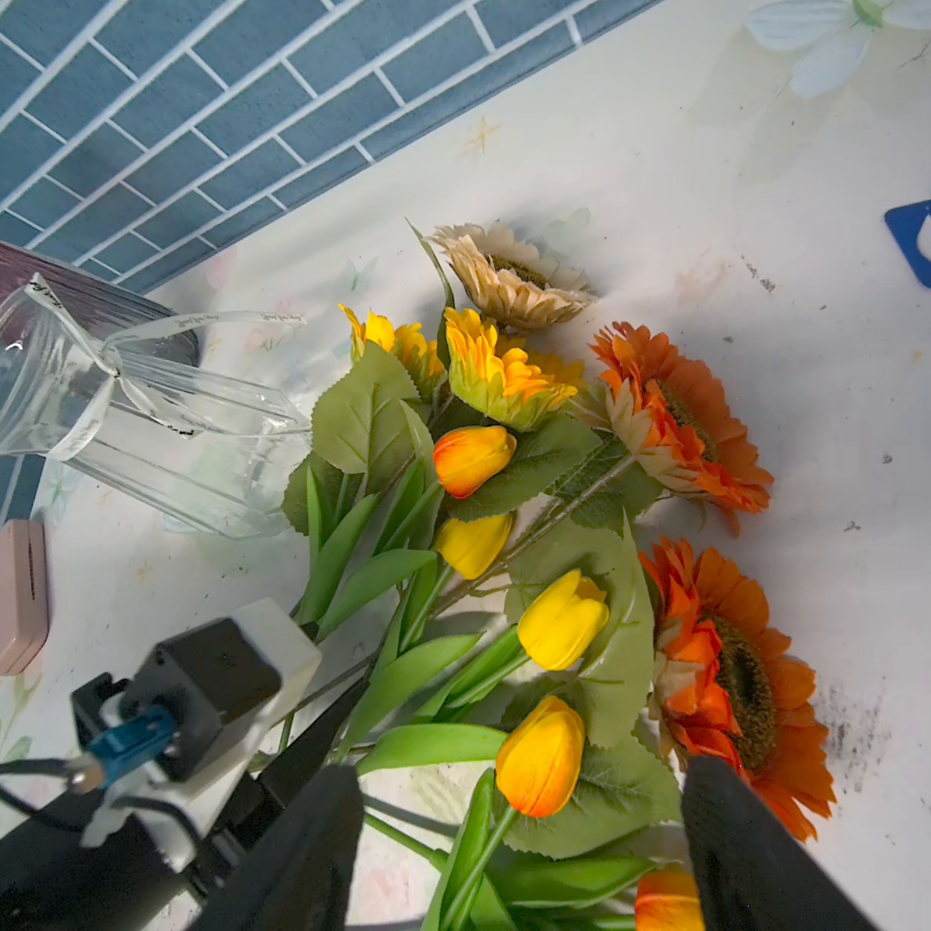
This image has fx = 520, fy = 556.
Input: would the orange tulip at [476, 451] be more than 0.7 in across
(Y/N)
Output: Y
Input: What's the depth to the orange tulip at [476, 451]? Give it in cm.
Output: 26.8 cm
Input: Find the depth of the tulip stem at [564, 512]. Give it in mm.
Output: 274 mm
